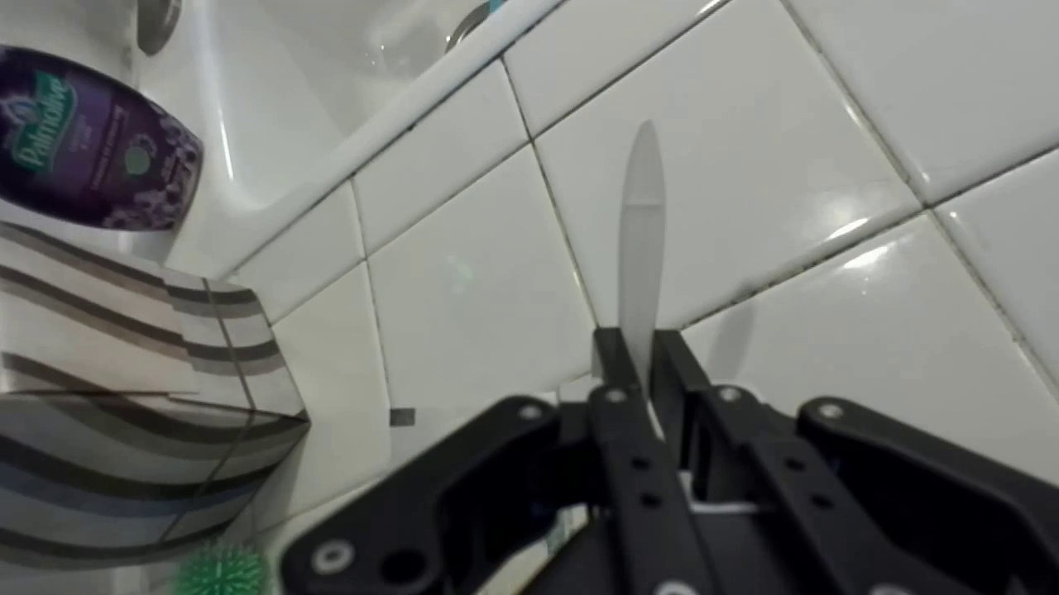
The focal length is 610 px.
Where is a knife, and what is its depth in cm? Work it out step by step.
Pixel: (642, 240)
Edges: (618, 254), (663, 255)
Size in pixels = sqrt((663 - 618)^2 + (255 - 254)^2) = 45 px
Physical size: about 1.3 cm
Distance from the camera = focal length * physical size / size in pixels = 610 * 1.3 / 45 = 17.6 cm
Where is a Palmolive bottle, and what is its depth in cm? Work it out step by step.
Pixel: (95, 137)
Edges: (69, 220), (109, 76)
Size in pixels = sqrt((109 - 69)^2 + (220 - 76)^2) = 149 px
Physical size: about 10.2 cm
Distance from the camera = focal length * physical size / size in pixels = 610 * 10.2 / 149 = 41.8 cm
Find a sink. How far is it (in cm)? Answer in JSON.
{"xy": [273, 107], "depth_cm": 54.2}
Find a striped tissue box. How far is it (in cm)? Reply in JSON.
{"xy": [123, 430], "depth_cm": 25.3}
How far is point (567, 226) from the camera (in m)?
0.259
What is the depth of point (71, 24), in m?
0.574
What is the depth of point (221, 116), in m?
0.486
